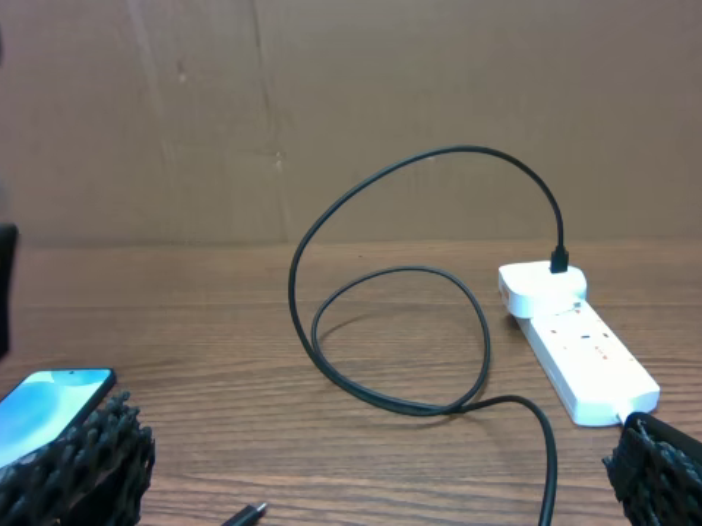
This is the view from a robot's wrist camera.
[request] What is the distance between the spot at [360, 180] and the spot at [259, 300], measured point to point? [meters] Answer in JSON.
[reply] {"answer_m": 0.200}
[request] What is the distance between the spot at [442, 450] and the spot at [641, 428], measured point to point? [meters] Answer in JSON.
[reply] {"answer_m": 0.250}
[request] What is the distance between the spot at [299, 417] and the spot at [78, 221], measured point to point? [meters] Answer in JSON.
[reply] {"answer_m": 0.508}
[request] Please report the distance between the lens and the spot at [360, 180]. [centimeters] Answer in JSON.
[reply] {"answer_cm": 60.3}
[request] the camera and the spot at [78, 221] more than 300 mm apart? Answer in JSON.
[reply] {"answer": true}
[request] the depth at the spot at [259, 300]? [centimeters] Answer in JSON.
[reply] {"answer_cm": 52.0}
